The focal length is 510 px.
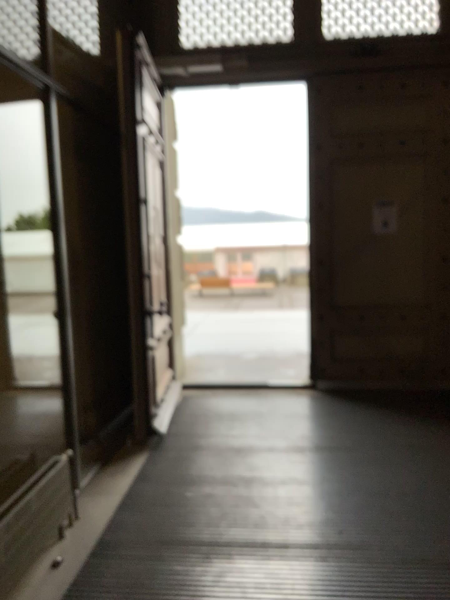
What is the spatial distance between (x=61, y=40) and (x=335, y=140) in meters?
2.47

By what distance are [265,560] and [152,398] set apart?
73.2 inches

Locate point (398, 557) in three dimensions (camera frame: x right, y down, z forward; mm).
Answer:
(778, 1170, 2299)

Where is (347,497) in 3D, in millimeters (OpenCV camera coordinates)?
(672, 1104, 2834)

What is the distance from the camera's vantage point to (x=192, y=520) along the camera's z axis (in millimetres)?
2650

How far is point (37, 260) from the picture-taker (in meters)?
3.55

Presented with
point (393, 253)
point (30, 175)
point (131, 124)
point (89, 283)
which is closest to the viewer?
point (131, 124)

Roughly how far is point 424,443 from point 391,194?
2.27 meters

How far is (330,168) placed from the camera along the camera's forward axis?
4711 millimetres

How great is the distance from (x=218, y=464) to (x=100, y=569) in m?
1.15

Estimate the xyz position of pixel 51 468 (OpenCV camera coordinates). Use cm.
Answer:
(-82, 81, 241)

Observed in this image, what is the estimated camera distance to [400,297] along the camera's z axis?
15.6ft

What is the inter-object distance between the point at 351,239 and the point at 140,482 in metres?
2.88

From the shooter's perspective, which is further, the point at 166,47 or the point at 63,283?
the point at 166,47

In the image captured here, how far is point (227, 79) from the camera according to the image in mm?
4555

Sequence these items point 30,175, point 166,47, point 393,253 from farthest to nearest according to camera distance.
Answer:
point 393,253 → point 166,47 → point 30,175

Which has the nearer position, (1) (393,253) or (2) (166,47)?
(2) (166,47)

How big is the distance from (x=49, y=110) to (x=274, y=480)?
8.13ft

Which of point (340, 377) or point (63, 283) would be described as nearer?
point (63, 283)

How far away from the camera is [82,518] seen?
2.68m

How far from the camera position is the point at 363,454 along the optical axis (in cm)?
337

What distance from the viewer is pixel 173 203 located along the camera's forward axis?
4.81 m

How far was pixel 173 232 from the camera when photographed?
15.8 ft
